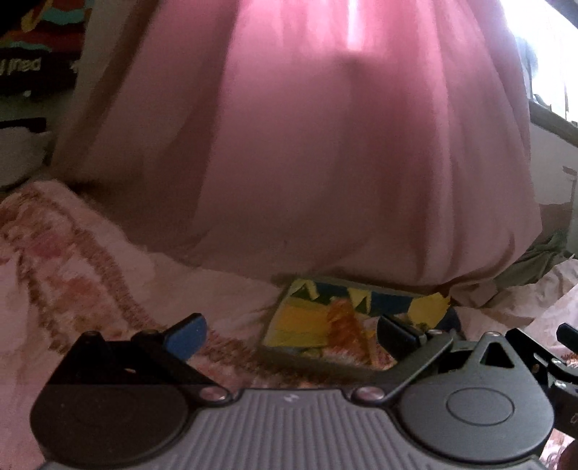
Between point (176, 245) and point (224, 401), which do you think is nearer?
point (224, 401)

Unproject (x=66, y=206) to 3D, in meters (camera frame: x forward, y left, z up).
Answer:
(0.441, 0.521, 0.101)

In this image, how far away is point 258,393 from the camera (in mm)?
60

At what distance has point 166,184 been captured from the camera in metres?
0.692

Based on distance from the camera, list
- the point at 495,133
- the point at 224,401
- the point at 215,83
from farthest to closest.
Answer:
the point at 215,83 → the point at 495,133 → the point at 224,401

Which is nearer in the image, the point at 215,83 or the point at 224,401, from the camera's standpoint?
the point at 224,401

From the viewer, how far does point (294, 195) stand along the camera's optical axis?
0.651m

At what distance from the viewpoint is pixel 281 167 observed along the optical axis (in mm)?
622

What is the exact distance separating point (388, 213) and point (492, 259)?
0.909 ft

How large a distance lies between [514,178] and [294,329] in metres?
0.579

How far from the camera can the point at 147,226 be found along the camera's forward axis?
73.4cm

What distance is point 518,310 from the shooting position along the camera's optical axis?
44.0 centimetres

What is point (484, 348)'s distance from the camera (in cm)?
7.2

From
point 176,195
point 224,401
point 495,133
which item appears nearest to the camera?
point 224,401

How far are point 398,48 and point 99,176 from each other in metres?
0.895

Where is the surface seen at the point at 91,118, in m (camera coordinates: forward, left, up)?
(0.533, 0.584, 0.381)

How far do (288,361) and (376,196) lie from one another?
0.418m

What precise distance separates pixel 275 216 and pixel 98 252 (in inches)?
16.93

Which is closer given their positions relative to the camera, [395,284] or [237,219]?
[395,284]

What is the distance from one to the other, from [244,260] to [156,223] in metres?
0.315

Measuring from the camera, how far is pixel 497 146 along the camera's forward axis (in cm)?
43.5

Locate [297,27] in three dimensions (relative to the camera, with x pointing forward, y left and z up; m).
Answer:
(0.471, -0.008, 0.527)

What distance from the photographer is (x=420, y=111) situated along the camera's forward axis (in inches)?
17.77
